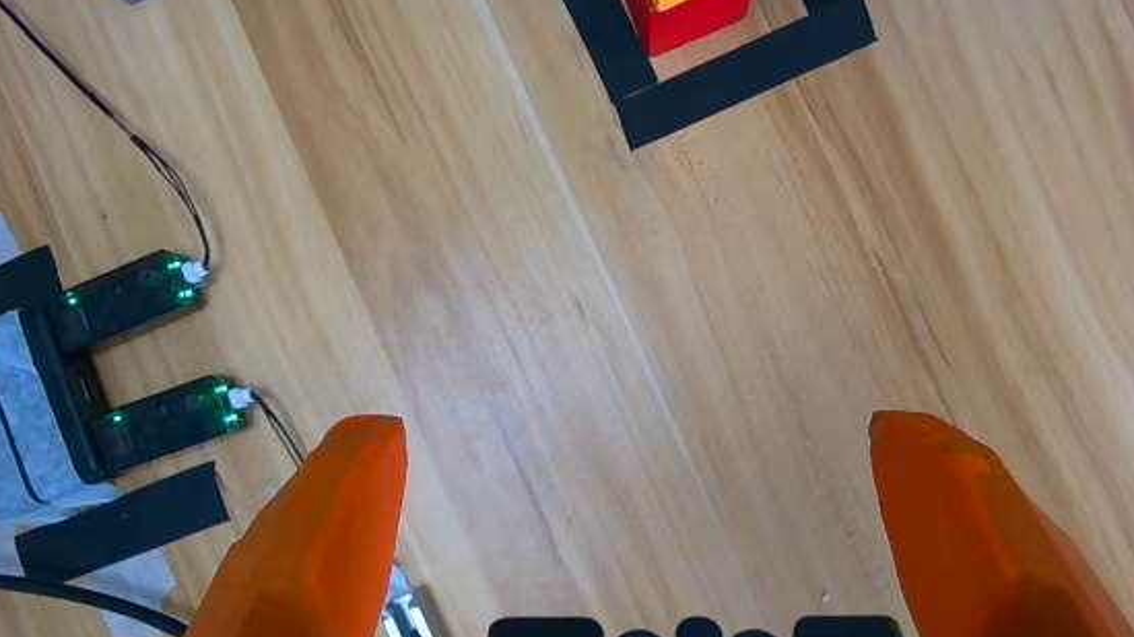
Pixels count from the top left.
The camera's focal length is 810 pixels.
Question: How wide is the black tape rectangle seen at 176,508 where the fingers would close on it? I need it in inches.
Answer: 0.9

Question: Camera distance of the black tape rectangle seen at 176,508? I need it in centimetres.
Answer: 31.9

